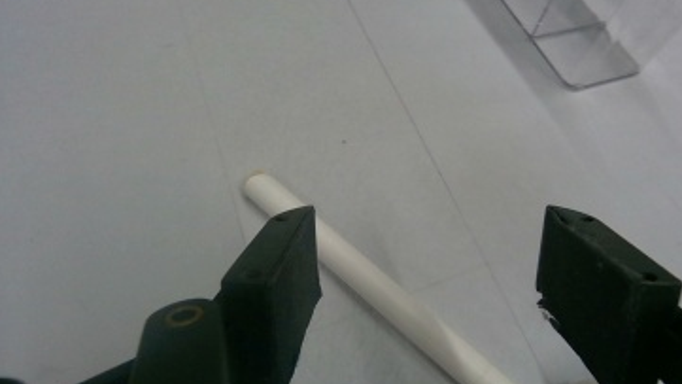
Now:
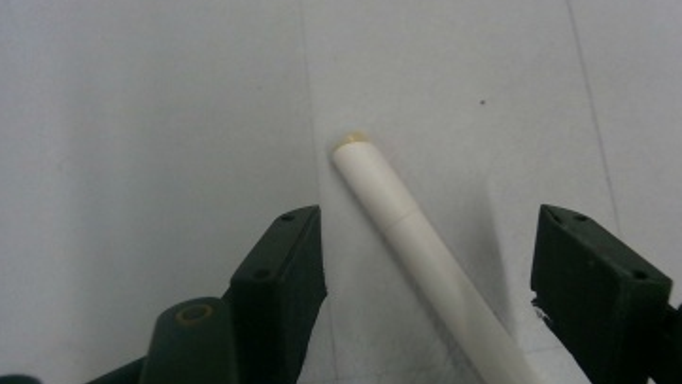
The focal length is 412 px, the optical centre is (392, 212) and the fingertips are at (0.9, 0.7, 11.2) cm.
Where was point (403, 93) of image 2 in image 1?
[288, 144]
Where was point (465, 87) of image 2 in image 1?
[331, 135]
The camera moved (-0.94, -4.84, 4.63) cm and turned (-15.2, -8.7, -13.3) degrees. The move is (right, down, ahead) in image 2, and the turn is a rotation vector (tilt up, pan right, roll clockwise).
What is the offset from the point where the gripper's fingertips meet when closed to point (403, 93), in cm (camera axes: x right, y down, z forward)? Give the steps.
In image 1: (288, 144)
Lens distortion: small
Without the rotation = (288, 144) rotated by (15.2, 8.7, 13.3) degrees = (379, 11)
Shift in y = 11 - 93 = -82 px
Pixels from centre = 11 - 212 = -201 px
Depth = (focal length * move down - pixels from centre * move ahead) / shift = (412 * (-4.84) - (-201) * 4.63) / (-82) = (-1994.08 - (-930.63)) / (-82) = -1063.45 / (-82) = 13.0 cm
Right of the camera = (x - centre x) * depth / focal length = (403 - 392) * 13.0 / 412 = 0.3 cm
Down from the camera = (y - centre y) * depth / focal length = (93 - 212) * 13.0 / 412 = -3.8 cm
Offset = (right, down, depth) - fingertips = (0.3, -3.8, 13.0) - (0.9, 0.7, 11.2) = (-0.6, -4.5, 1.8) cm
Between the fingers? no
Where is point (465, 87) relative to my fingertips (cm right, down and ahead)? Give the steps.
In image 1: (331, 135)
Lens distortion: small
Without the rotation = (331, 135) rotated by (15.2, 8.7, 13.3) degrees = (425, 9)
Shift in y = 9 - 87 = -78 px
Pixels from centre = 9 - 212 = -203 px
Depth = (focal length * move down - pixels from centre * move ahead) / shift = (412 * (-4.84) - (-203) * 4.63) / (-78) = (-1994.08 - (-939.89)) / (-78) = -1054.19 / (-78) = 13.5 cm
Right of the camera = (x - centre x) * depth / focal length = (465 - 392) * 13.5 / 412 = 2.4 cm
Down from the camera = (y - centre y) * depth / focal length = (87 - 212) * 13.5 / 412 = -4.1 cm
Offset = (right, down, depth) - fingertips = (2.4, -4.1, 13.5) - (0.9, 0.7, 11.2) = (1.5, -4.8, 2.3) cm
Between the fingers? no
